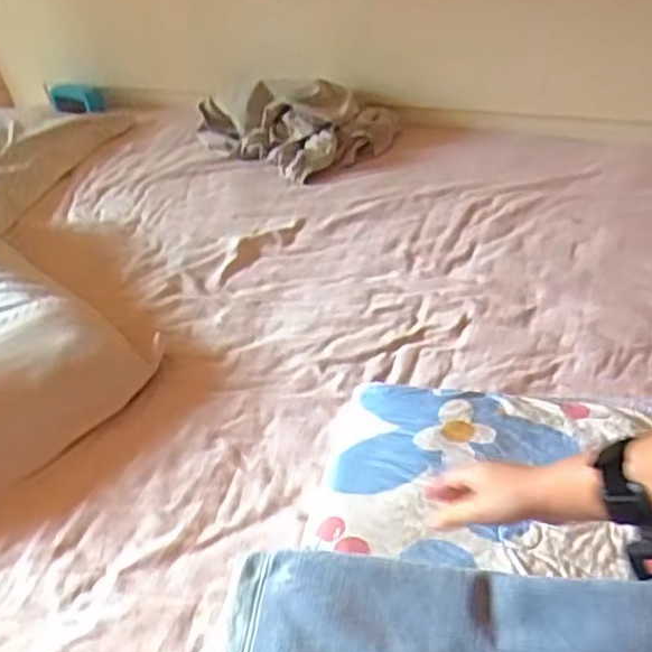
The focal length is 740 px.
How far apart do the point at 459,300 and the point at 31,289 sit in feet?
2.141

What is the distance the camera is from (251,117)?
1613 millimetres

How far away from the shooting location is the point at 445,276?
3.932ft

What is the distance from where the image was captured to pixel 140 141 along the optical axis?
162.5 centimetres

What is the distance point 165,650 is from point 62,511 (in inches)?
12.80

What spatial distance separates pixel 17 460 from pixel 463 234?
792 mm

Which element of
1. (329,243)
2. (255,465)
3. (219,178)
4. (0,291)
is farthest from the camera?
(219,178)

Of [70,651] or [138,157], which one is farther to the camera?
[138,157]

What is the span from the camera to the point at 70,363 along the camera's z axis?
100.6cm

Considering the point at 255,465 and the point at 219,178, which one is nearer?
the point at 255,465

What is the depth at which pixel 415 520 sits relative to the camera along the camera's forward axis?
79.4cm

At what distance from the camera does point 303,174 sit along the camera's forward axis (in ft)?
4.895

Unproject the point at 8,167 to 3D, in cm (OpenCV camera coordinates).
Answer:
(-62.1, -29.8, 152.9)

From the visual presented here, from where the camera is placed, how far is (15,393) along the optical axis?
38.07 inches

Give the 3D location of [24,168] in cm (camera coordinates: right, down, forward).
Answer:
(-60.1, -30.1, 155.8)

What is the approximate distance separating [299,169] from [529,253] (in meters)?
0.496

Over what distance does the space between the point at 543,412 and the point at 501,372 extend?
0.139 meters

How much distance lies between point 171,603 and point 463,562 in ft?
1.076

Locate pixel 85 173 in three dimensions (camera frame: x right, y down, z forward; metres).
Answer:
(-0.478, -0.292, 1.553)

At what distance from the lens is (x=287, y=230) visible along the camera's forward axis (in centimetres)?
136.3

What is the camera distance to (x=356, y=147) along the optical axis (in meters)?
1.539

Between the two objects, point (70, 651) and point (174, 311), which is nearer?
point (70, 651)

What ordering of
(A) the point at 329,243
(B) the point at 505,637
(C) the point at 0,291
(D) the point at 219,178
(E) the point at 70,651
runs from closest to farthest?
1. (B) the point at 505,637
2. (E) the point at 70,651
3. (C) the point at 0,291
4. (A) the point at 329,243
5. (D) the point at 219,178
